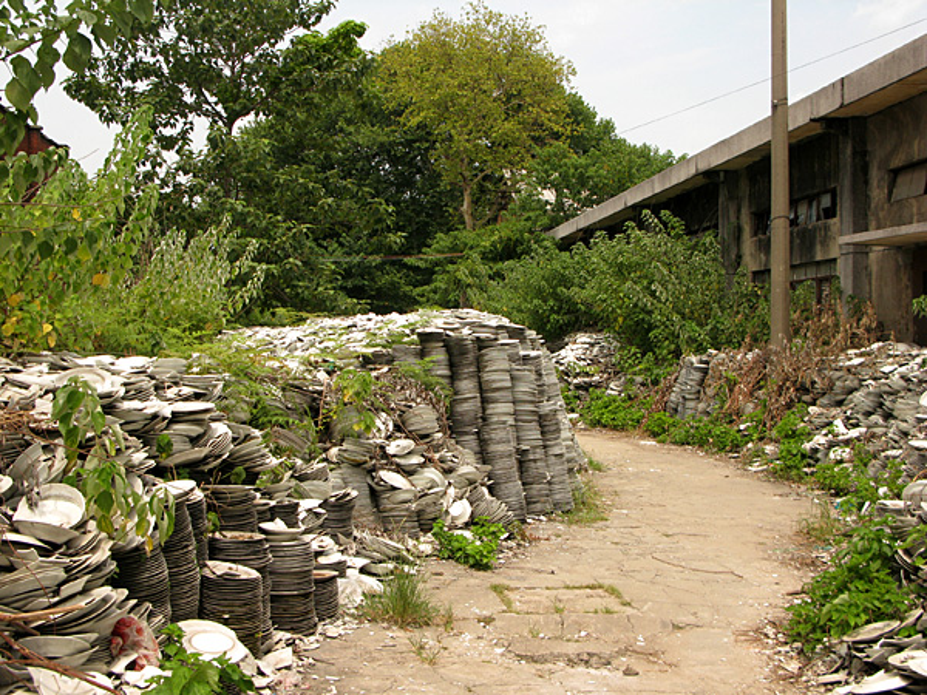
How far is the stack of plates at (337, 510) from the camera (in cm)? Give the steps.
Opposite edges: (345, 488), (345, 538)
True span ≈ 34.2 cm
Span in pixels = 538 - 488 = 50 px
Focal length ≈ 800 px
Depth = focal length × true span / span in pixels = 800 × 34.2 / 50 = 547.2 cm
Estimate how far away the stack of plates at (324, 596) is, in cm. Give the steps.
Opposite edges: (325, 569), (326, 620)
True span ≈ 29.3 cm
Span in pixels = √((326 - 325)² + (620 - 569)²) = 51 px
Depth = focal length × true span / span in pixels = 800 × 29.3 / 51 = 459.6 cm
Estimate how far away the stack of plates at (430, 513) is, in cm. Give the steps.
Opposite edges: (429, 491), (429, 531)
True span ≈ 31.0 cm
Span in pixels = 531 - 491 = 40 px
Depth = focal length × true span / span in pixels = 800 × 31.0 / 40 = 620.0 cm
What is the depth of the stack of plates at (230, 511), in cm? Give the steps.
Opposite edges: (202, 487), (257, 531)
True span ≈ 37.9 cm
Span in pixels = √((257 - 202)² + (531 - 487)²) = 70 px
Depth = focal length × true span / span in pixels = 800 × 37.9 / 70 = 433.1 cm
